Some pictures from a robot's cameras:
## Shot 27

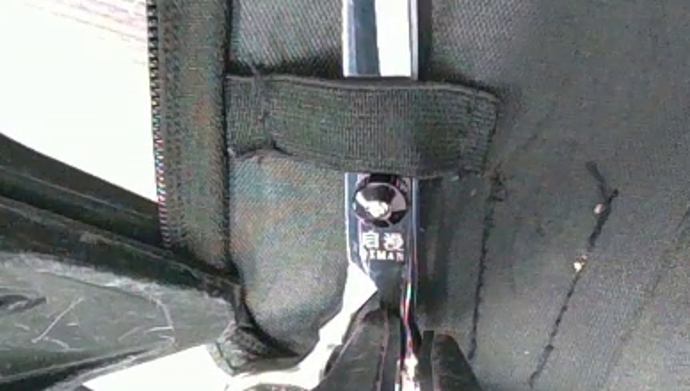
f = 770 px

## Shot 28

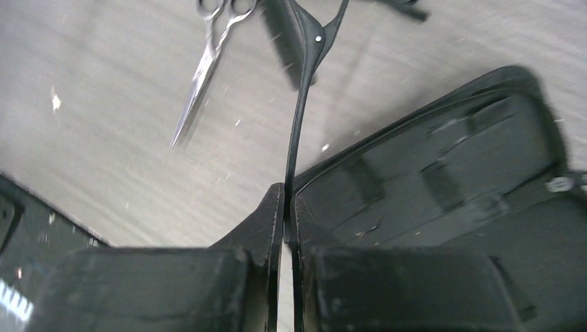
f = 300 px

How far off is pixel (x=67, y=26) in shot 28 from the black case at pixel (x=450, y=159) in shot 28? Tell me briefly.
Around 37.1 cm, point to point.
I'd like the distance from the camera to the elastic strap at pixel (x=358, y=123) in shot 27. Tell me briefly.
Around 12.7 cm.
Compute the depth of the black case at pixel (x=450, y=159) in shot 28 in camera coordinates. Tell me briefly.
Maybe 21.9 cm.
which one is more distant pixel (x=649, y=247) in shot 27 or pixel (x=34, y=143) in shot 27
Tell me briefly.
That's pixel (x=34, y=143) in shot 27.
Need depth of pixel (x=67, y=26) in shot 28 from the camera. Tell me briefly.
The camera is 29.2 cm from pixel (x=67, y=26) in shot 28.
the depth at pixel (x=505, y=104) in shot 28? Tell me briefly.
Depth: 20.2 cm.
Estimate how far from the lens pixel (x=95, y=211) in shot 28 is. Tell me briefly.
It's 30.2 cm away.
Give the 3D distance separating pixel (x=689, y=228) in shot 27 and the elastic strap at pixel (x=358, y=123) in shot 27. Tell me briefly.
Somewhere around 6.1 cm.
